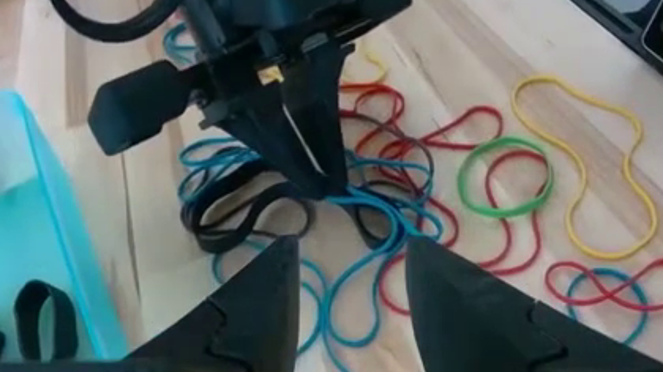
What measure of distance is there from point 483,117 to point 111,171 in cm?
25.8

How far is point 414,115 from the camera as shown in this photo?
1.144ft

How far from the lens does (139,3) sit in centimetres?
47.7

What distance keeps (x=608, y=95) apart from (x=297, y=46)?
0.215 metres

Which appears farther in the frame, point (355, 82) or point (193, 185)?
point (355, 82)

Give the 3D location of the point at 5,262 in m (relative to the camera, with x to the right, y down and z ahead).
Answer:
(-0.208, 0.049, 0.316)

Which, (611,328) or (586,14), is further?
(586,14)

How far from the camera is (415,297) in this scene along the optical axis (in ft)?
0.323

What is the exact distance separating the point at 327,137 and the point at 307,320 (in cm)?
9.8

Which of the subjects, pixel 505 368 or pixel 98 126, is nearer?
pixel 505 368

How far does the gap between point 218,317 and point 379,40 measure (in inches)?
14.29

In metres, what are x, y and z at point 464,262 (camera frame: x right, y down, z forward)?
(0.024, 0.014, 0.093)

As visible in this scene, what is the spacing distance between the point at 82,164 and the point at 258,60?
0.181 m

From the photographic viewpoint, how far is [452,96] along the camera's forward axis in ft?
1.168

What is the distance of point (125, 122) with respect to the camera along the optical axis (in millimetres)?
215

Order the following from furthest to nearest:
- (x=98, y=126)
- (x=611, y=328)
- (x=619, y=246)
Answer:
(x=619, y=246)
(x=611, y=328)
(x=98, y=126)

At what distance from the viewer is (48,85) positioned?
41.9 cm

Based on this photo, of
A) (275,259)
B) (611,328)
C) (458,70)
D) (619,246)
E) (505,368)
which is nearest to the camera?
(505,368)

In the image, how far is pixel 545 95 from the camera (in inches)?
13.64

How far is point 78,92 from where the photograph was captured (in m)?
0.409

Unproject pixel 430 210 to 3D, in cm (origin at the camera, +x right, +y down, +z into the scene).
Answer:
(5.7, 1.4, 30.3)

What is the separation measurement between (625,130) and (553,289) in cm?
12.5

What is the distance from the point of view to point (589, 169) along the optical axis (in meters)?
0.307
